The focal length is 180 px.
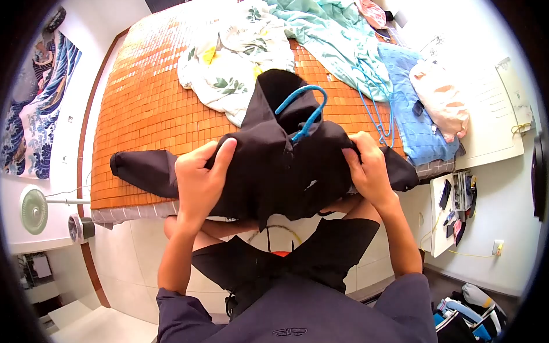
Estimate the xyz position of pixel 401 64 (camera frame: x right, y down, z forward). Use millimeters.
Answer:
(648, -553, 622)

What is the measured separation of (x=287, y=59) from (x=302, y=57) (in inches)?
3.36

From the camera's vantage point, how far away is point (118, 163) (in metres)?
0.51

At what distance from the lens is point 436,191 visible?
63.0 centimetres

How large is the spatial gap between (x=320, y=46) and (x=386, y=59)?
0.35 metres

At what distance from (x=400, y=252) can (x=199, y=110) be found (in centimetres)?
77.8

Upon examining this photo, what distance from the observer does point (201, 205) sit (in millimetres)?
234

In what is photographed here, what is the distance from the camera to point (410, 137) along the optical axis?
0.60 m

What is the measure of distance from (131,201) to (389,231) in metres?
0.85

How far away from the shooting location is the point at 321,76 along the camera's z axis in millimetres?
678

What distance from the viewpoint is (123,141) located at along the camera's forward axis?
59.2 cm

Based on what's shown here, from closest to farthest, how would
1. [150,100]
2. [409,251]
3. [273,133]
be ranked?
[273,133] < [409,251] < [150,100]

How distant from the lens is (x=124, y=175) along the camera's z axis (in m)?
0.53

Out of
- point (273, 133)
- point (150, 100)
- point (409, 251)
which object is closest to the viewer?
point (273, 133)

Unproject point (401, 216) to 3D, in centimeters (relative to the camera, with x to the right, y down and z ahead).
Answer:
(25.1, 8.7, 27.9)

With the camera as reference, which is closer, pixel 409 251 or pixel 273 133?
pixel 273 133

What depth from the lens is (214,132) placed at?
616 mm

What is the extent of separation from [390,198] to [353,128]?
44.6 cm

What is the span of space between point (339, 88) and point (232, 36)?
0.52 m

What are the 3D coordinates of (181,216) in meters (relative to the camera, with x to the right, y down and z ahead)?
(-0.144, 0.068, 0.244)

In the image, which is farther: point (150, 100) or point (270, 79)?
point (150, 100)

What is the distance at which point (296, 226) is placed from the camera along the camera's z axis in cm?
127.5

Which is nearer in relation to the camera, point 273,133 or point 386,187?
point 273,133
